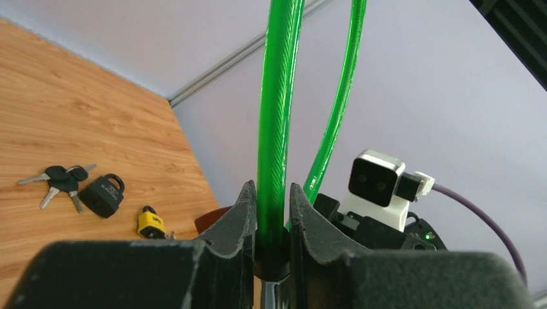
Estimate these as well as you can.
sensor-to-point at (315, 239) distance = 7.9 centimetres.
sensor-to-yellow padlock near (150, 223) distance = 48.8 centimetres.
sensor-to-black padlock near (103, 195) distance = 42.6 centimetres.
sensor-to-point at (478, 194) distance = 73.4 centimetres.
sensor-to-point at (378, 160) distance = 24.7 centimetres.
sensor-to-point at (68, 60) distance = 57.1 centimetres.
